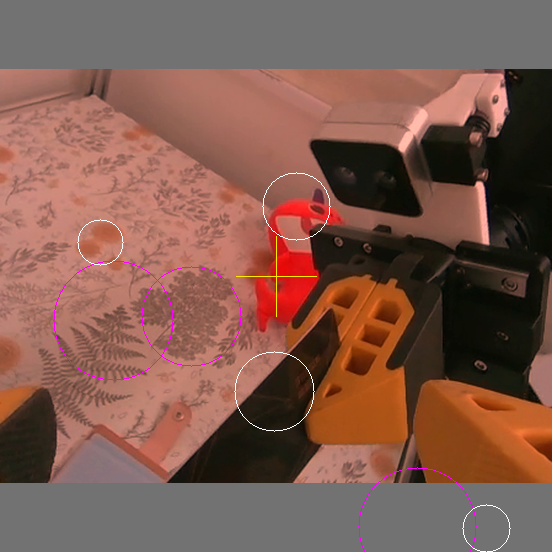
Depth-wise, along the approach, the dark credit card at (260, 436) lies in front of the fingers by 1.7 in.
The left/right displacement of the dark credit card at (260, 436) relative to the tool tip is 0.4 in to the right.
